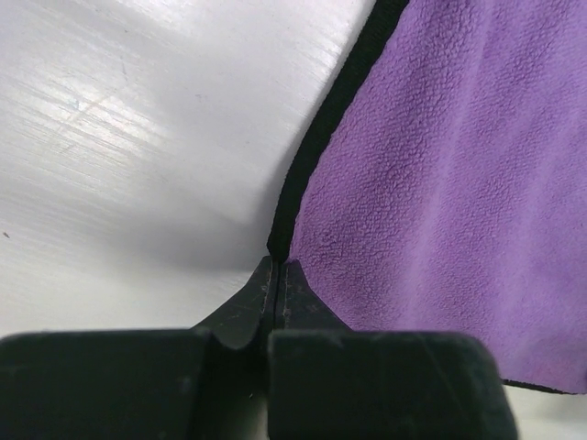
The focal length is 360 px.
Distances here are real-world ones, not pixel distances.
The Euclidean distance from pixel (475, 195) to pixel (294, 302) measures 10.1 centimetres.
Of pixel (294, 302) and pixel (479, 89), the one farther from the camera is pixel (479, 89).
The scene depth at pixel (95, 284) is 13.8 centimetres.
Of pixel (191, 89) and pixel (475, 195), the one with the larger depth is pixel (475, 195).
